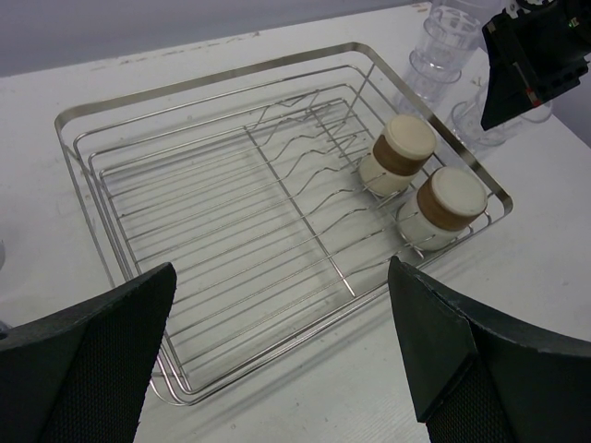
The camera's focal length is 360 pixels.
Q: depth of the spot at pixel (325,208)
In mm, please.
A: I'd say 481 millimeters.
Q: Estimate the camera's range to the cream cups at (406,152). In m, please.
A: It's roughly 0.411 meters from the lens.
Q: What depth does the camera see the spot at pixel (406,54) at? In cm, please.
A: About 69.5 centimeters.
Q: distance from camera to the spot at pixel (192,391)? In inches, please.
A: About 13.5 inches.
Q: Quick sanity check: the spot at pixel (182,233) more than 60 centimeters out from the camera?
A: no
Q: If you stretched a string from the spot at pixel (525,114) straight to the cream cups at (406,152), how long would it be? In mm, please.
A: Around 155 millimeters, point to point.
